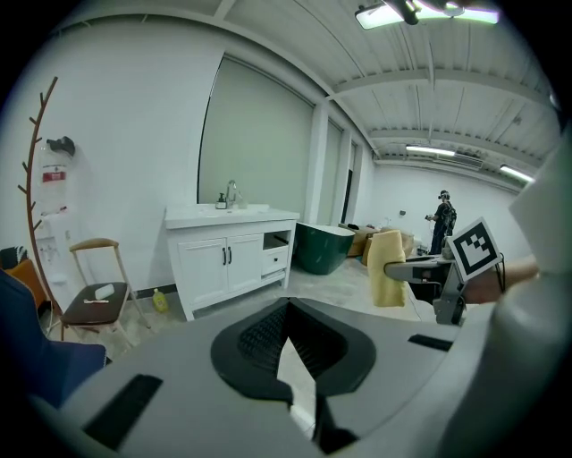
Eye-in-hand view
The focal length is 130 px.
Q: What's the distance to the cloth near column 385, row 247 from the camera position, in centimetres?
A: It's roughly 21.5 cm from the lens.
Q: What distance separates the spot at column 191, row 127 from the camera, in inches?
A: The depth is 32.7 in.
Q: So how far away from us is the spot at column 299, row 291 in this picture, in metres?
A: Depth: 1.353 m.
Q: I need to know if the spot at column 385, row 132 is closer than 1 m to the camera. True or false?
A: False
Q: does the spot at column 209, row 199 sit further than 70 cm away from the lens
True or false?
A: True
